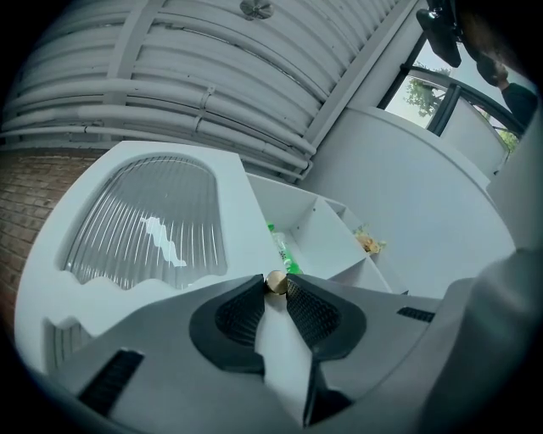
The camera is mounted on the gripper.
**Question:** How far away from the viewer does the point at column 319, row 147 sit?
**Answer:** 129.1 centimetres

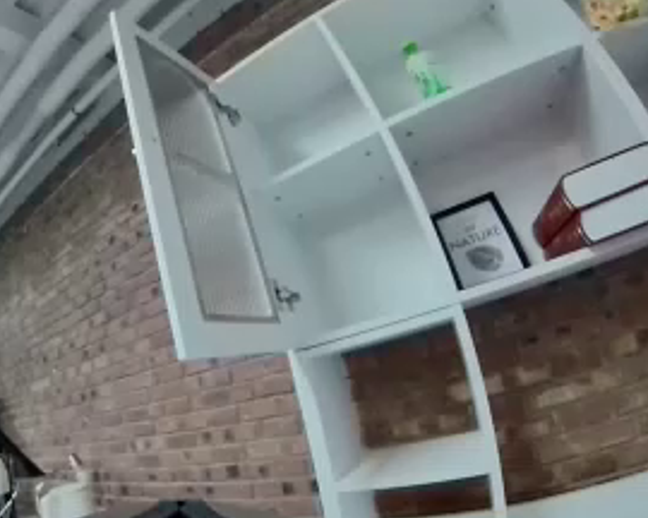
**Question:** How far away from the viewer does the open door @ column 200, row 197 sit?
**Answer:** 53.8 centimetres

